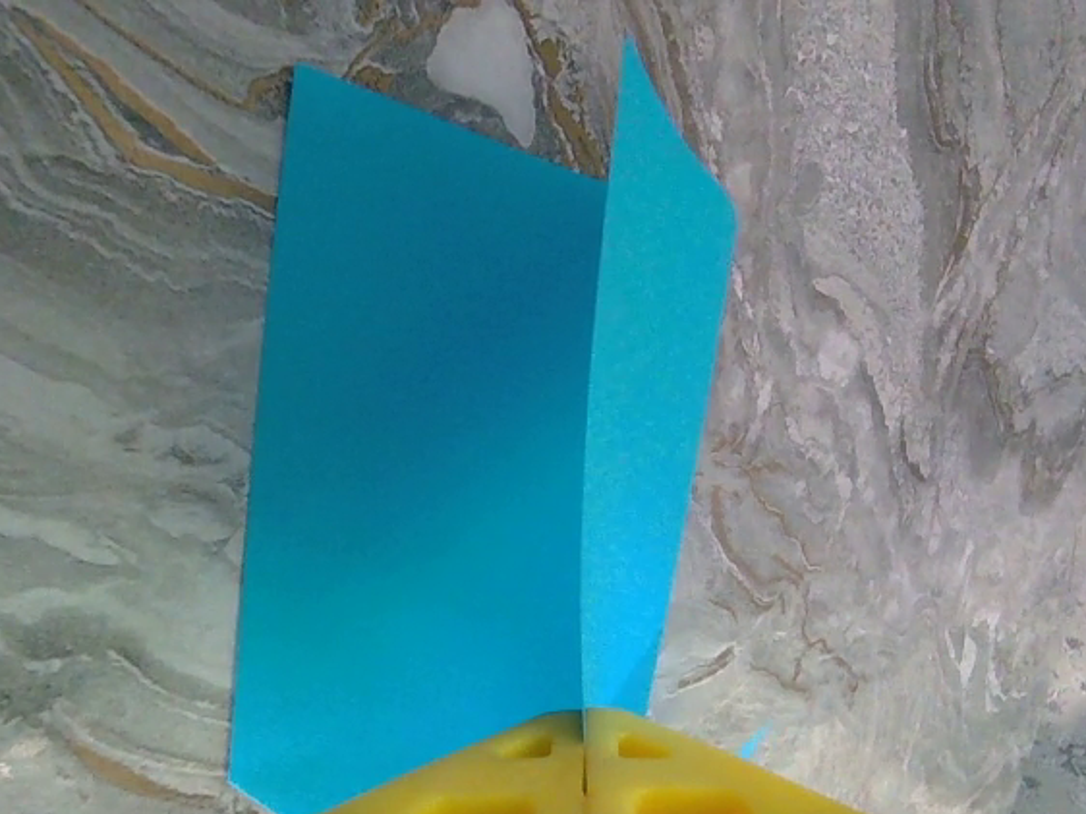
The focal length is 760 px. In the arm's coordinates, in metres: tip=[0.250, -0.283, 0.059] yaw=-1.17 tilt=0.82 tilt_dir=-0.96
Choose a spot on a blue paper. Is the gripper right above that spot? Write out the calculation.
Blue paper: pixel (493, 319)
Spot straight below the gripper: (392, 636)
Offset right in the image ≈ 0.023 m
Offset up in the image ≈ 0.048 m
Image right, in the arm's axes = (cos(yaw), sin(yaw)) = (cos(-1.17), sin(-1.17)) = (0.390, -0.921)
Image up, in the arm's axes = (-sin(yaw), cos(yaw)) = (0.921, 0.390)
Move = offset right · image right + offset up · image up = 0.023 · (0.390, -0.921) + 0.048 · (0.921, 0.390) = (0.053, -0.002) m
Target = tip + move = (0.250, -0.283) + (0.053, -0.002) = (0.303, -0.285) m
Length of the move = √(0.053² + (-0.002)²) = 0.053 m
Lined up (within 0.02 m)? 0.053 ≥ 0.02, so no
